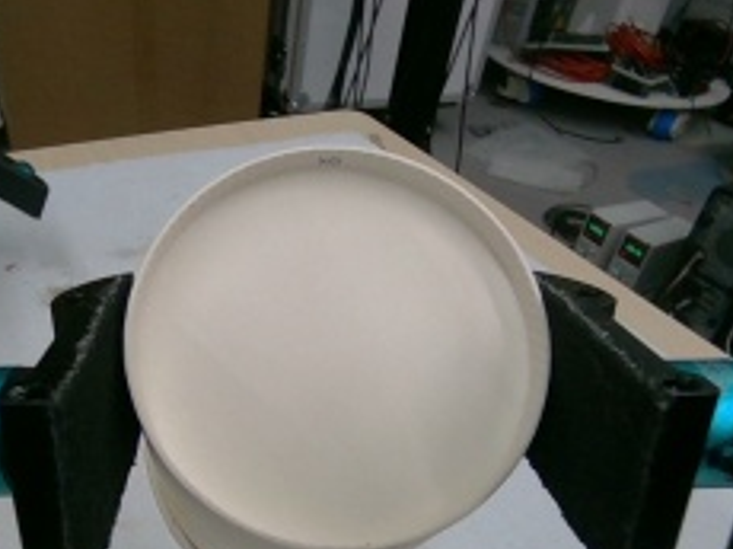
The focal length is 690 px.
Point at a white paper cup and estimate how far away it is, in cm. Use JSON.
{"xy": [339, 323], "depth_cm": 9.7}
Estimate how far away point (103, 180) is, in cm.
56.0
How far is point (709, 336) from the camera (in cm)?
151.8
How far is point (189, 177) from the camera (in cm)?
57.6
